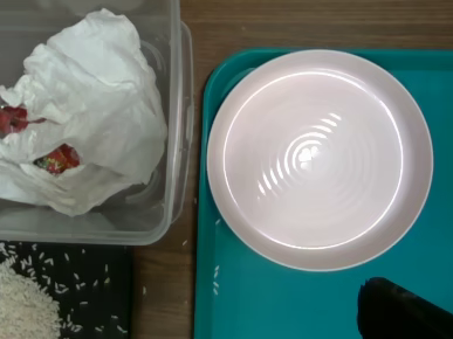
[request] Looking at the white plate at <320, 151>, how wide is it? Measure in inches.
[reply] 7.2
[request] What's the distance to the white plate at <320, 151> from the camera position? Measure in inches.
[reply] 13.1
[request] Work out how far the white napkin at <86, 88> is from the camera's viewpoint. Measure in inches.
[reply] 12.8
